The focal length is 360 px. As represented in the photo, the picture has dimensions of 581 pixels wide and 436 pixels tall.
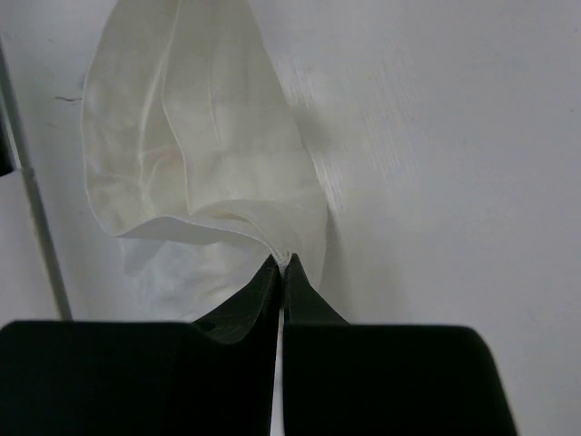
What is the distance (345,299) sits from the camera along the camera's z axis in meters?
0.37

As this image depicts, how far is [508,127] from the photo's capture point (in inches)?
14.06

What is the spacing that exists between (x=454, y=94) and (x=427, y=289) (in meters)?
0.20

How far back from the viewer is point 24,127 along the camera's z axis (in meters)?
0.43

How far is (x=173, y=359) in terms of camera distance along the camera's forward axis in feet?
0.10

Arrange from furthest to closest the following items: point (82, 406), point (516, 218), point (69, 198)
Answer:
point (69, 198), point (516, 218), point (82, 406)

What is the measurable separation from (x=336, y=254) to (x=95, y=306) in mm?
283

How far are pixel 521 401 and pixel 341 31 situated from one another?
421 millimetres

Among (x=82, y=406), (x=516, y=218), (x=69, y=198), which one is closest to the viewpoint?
(x=82, y=406)

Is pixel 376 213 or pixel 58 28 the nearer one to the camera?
pixel 376 213

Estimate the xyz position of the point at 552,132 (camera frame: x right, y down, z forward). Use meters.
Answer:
(0.254, -0.083, 0.352)

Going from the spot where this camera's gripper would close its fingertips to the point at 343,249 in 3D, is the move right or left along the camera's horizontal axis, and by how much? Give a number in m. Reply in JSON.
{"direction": "right", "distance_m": 0.052}

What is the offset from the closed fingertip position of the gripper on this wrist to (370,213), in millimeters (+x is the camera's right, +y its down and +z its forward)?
(80, -21, 218)

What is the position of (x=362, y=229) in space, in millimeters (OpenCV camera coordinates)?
(66, 14, 367)

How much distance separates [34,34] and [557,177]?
24.10 inches

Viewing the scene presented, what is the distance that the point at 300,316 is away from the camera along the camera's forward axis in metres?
0.08

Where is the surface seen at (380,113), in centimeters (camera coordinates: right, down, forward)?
(8.6, -10.6, 37.2)

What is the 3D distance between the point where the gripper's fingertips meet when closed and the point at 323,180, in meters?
0.23

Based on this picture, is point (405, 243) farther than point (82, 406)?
Yes

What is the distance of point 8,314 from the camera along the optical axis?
415mm

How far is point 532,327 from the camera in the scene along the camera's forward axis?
34.9 cm

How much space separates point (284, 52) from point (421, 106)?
0.16 meters

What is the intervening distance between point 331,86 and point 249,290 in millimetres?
324

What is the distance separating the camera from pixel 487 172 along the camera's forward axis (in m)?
0.36

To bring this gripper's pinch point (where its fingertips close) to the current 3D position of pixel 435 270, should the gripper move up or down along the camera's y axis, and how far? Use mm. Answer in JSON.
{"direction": "down", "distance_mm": 36}

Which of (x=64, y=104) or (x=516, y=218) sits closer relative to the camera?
(x=516, y=218)

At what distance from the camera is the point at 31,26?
429 mm
